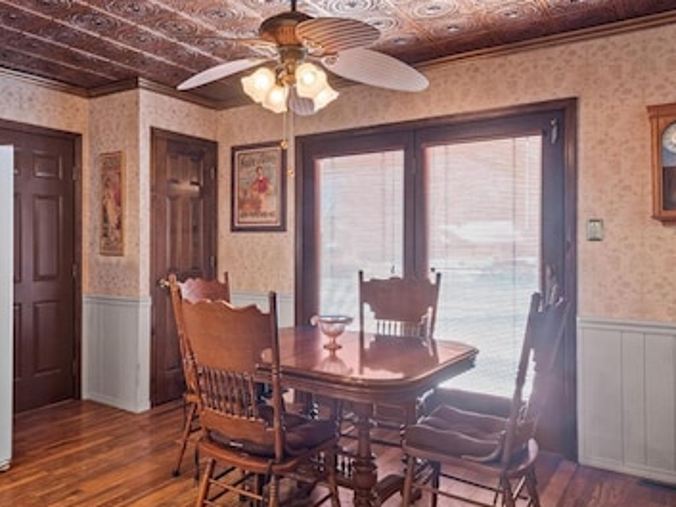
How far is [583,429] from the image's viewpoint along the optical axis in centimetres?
367

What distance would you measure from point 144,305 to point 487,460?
2.93 metres

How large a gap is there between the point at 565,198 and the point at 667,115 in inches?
25.9

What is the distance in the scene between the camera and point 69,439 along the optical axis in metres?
3.66

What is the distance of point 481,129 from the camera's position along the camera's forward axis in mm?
3966

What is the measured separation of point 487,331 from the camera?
393cm

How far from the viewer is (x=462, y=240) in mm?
4035

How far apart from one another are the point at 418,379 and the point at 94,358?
3.28m

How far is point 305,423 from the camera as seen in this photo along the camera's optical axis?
253 centimetres

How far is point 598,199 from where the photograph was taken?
3.61 metres

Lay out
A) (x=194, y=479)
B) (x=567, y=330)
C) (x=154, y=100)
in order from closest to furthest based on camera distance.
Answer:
(x=194, y=479) → (x=567, y=330) → (x=154, y=100)

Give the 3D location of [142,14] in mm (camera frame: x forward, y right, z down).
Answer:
(3129, -1099, -1338)

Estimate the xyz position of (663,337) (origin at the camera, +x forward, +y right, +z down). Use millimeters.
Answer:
(3455, 1751, 461)

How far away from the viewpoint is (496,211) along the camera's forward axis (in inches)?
155

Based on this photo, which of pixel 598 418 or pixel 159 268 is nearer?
pixel 598 418

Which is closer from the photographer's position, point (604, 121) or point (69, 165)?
point (604, 121)

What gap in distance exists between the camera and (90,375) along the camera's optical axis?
4.59 metres

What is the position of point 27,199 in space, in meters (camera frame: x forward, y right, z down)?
(4.16, -2.37, -0.41)

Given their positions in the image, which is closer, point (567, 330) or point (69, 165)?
point (567, 330)

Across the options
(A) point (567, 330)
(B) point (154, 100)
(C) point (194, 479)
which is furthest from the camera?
(B) point (154, 100)

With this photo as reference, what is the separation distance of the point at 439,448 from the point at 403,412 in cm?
72

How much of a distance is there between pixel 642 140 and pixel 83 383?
4.30m

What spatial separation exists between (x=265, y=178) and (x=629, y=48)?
266 cm
